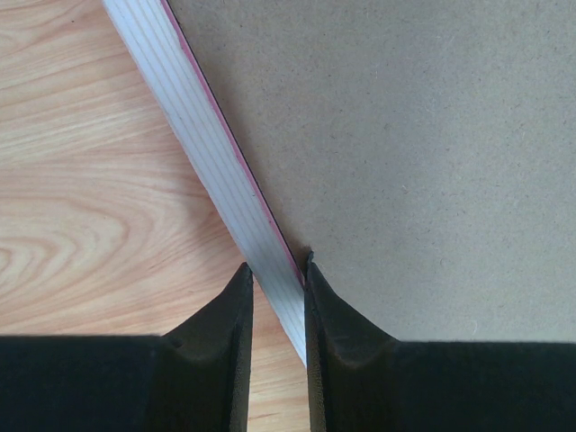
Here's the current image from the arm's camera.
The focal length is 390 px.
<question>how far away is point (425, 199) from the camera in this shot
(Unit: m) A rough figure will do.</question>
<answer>It's 0.15 m away.</answer>
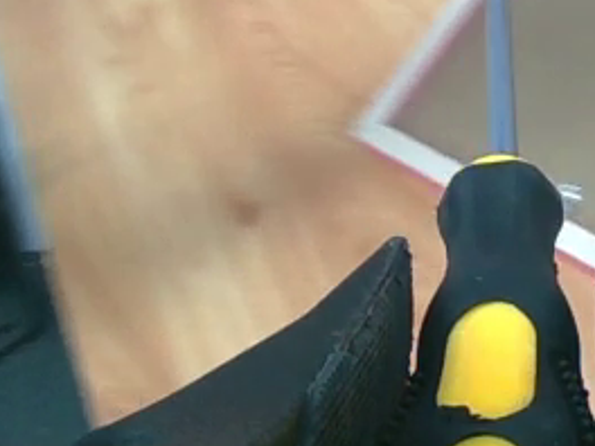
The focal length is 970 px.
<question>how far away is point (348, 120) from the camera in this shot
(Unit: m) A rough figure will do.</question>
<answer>It's 0.55 m away.</answer>
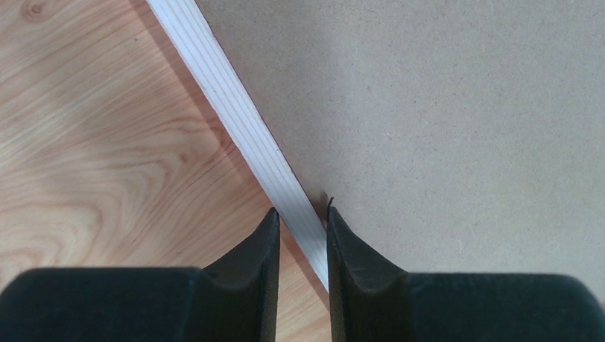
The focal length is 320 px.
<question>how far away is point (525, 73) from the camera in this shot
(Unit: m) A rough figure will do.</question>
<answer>It's 0.15 m away.</answer>
